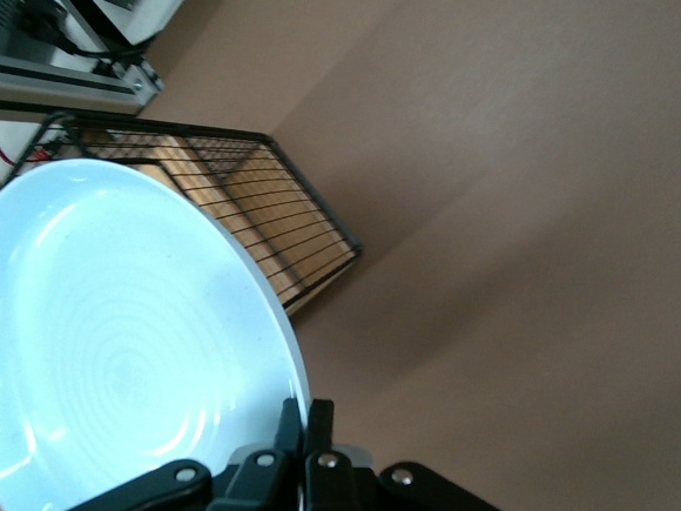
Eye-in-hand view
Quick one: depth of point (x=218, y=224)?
165 mm, roughly.

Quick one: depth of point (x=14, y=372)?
225 mm, roughly.

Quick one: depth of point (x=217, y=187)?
339 mm, roughly.

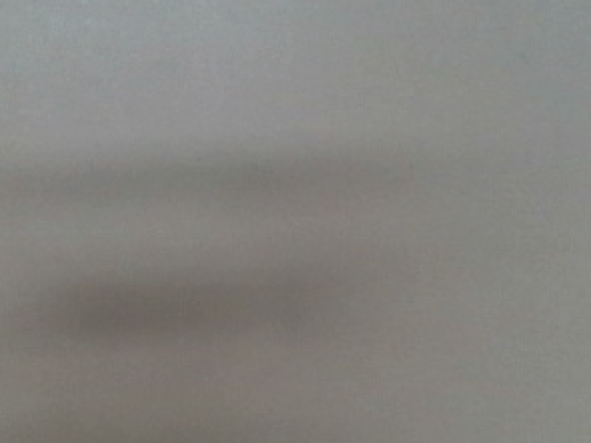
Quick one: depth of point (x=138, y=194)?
527 mm, roughly.

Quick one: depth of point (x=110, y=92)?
508 mm, roughly.

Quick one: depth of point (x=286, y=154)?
541 mm, roughly.

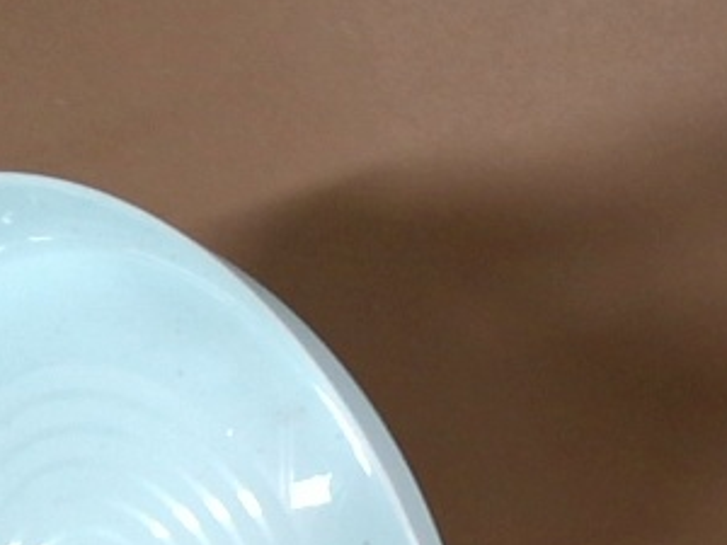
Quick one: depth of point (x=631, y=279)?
309 mm, roughly.

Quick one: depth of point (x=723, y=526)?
315 mm, roughly.

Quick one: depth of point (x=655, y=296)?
308 mm, roughly.

